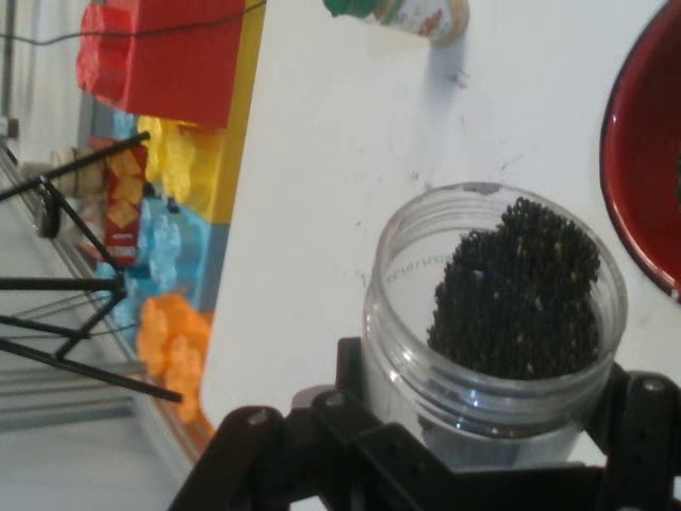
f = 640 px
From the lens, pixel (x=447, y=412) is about 0.140 metres away.
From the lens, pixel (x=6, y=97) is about 2.102 metres away.
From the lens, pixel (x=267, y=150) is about 0.673 metres away.
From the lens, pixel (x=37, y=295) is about 1.462 metres away.
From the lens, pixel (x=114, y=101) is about 0.914 metres away.
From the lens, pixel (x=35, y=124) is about 1.769 metres away.
